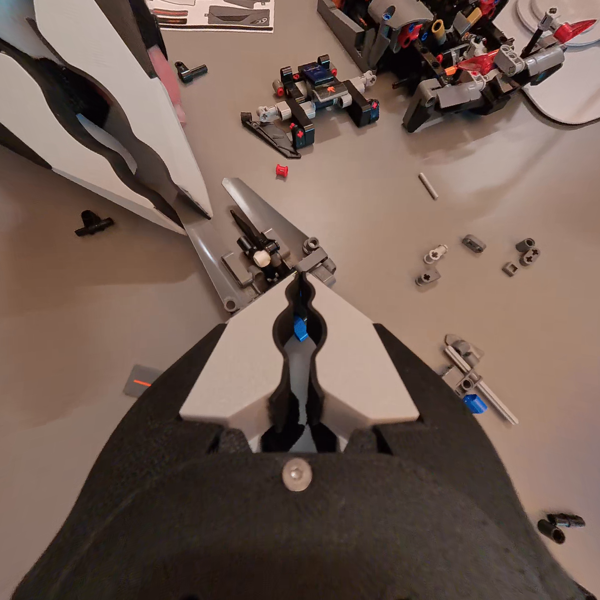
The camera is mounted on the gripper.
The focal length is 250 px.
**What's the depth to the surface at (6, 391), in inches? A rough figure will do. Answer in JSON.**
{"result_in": 6}

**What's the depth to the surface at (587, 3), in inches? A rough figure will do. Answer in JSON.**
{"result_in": 10}

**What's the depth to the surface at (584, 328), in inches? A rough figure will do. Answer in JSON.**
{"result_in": 7}

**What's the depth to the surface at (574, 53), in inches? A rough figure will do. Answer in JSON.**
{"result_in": 9}

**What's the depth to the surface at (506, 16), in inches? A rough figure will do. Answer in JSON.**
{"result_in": 10}

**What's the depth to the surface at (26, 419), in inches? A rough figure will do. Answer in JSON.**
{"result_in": 6}

